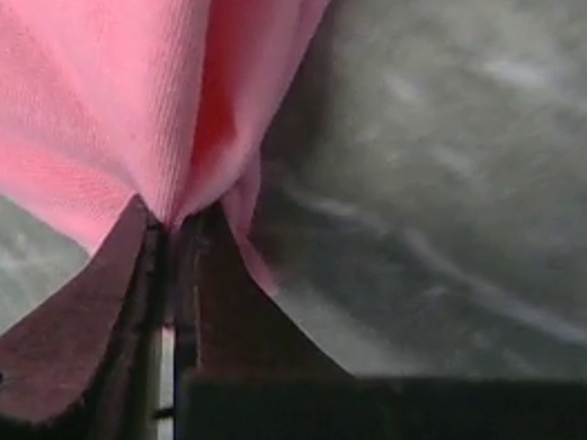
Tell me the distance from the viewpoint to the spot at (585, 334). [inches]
4.9 inches
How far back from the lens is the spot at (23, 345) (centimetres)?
8.4 centimetres
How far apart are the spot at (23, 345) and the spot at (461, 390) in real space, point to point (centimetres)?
5.8 centimetres
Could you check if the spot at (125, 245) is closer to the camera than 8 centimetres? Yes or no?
No
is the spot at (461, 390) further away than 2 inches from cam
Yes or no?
No
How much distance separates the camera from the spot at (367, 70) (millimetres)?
122 millimetres
